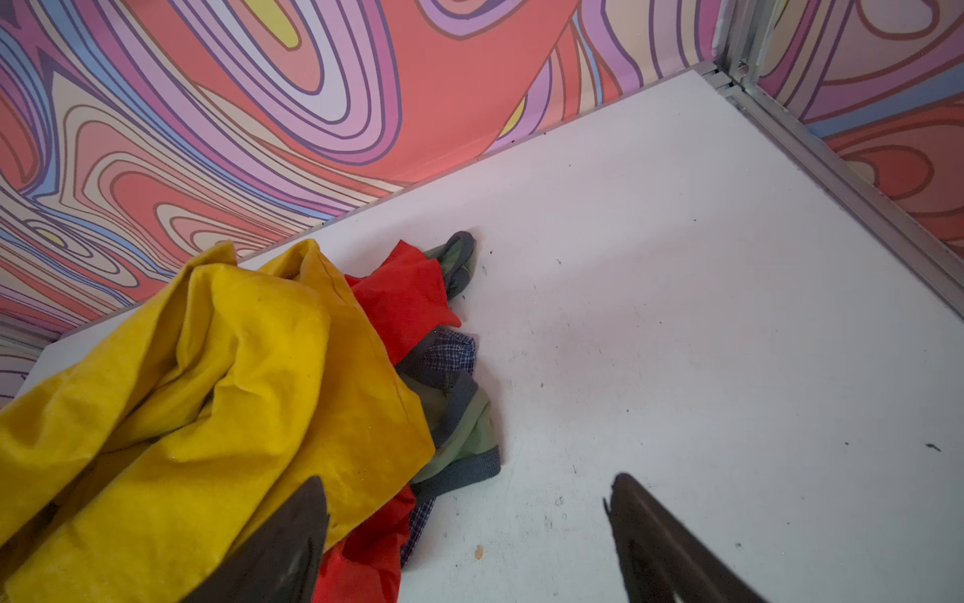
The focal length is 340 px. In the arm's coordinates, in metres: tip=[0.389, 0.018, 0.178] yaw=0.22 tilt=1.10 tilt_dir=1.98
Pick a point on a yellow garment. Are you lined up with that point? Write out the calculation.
Yellow garment: pixel (218, 376)
Where the gripper would land if lowered straight down: (547, 524)
Offset right in the image ≈ -0.157 m
Offset up in the image ≈ 0.067 m
Image right, in the arm's axes = (cos(yaw), sin(yaw)) = (cos(0.22), sin(0.22)) = (0.976, 0.218)
Image up, in the arm's axes = (-sin(yaw), cos(yaw)) = (-0.218, 0.976)
Move = offset right · image right + offset up · image up = -0.157 · (0.976, 0.218) + 0.067 · (-0.218, 0.976) = (-0.168, 0.031) m
Target = tip + move = (0.389, 0.018) + (-0.168, 0.031) = (0.221, 0.049) m
Length of the move = √((-0.168)² + 0.031²) = 0.171 m
Lined up (within 0.02 m)? 0.171 ≥ 0.02, so no
